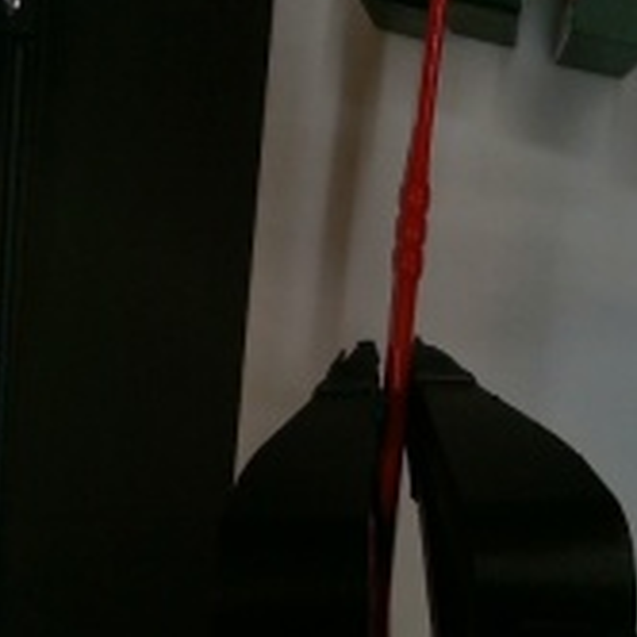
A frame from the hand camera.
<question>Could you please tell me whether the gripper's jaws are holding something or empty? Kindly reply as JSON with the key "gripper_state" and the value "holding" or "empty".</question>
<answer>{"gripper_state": "holding"}</answer>
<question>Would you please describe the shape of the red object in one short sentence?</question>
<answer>It is a long, thin rod with some rounded ridges partway along it.</answer>
<question>What's the depth to the spot at x=493, y=408, in centimetres?</question>
<answer>about 9.5 centimetres</answer>
<question>So how much further back is the spot at x=251, y=163 than the blocks at x=635, y=1, then, in centimetres?</question>
<answer>about 6.9 centimetres</answer>
<question>Which has the lower depth value, the spot at x=519, y=243 or the spot at x=212, y=305?</question>
<answer>the spot at x=519, y=243</answer>
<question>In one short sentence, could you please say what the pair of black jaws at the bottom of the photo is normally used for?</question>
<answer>They are normally used for gripping and picking up objects.</answer>
